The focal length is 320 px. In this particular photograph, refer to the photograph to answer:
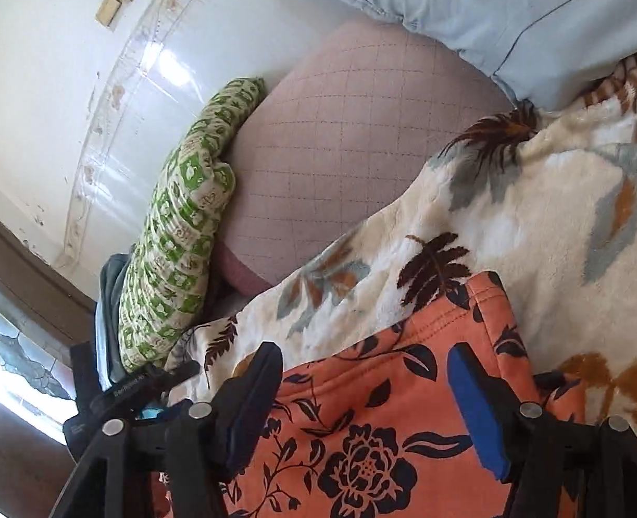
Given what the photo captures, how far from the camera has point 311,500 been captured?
7.01 inches

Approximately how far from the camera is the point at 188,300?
515mm

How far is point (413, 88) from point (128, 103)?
2.414ft

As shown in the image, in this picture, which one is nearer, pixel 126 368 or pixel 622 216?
pixel 622 216

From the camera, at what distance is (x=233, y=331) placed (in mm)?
509

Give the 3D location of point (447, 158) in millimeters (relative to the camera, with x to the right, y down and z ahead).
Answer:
(104, -84, 240)

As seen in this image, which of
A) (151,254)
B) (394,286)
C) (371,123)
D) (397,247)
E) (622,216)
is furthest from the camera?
(151,254)

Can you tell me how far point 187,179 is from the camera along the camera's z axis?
1.313 feet

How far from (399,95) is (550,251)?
0.25 metres

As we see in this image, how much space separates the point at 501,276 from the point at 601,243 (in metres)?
0.08

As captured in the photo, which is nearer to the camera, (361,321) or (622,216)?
(622,216)

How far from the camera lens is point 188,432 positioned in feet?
0.23

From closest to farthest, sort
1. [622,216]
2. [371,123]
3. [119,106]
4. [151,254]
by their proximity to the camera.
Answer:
[622,216] → [371,123] → [151,254] → [119,106]

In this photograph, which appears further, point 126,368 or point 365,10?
point 126,368

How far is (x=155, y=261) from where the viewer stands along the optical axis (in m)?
0.47

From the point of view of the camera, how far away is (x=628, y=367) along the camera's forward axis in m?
0.10

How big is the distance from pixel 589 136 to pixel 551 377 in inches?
7.35

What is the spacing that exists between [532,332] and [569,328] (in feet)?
0.08

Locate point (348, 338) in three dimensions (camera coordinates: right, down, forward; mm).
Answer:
(26, 73, 286)

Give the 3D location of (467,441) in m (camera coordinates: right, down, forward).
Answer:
(0.073, 0.094, 0.131)

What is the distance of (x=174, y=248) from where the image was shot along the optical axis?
0.46 m

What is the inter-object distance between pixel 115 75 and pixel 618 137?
967 mm

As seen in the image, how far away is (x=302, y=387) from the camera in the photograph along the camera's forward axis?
22.2 centimetres
